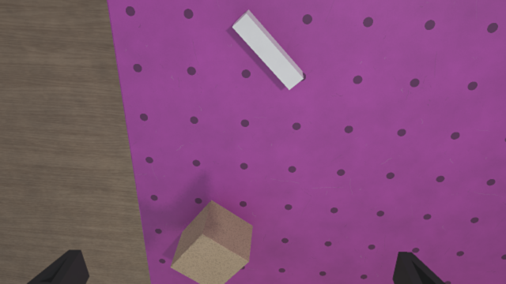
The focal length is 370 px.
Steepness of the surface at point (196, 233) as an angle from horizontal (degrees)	89
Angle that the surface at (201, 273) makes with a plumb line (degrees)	90
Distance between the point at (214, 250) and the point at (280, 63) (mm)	219
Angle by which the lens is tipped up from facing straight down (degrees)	30
